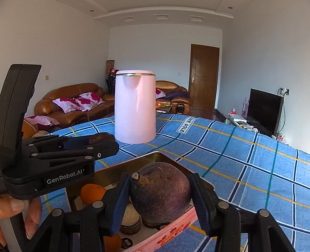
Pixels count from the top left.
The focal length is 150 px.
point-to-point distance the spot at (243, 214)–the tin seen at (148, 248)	0.12 m
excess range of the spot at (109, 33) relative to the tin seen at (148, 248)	3.78 m
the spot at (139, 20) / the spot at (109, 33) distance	1.08 m
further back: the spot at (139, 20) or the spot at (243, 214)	The spot at (139, 20)
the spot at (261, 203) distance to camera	0.19 m
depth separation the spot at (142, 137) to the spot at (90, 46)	2.82 m
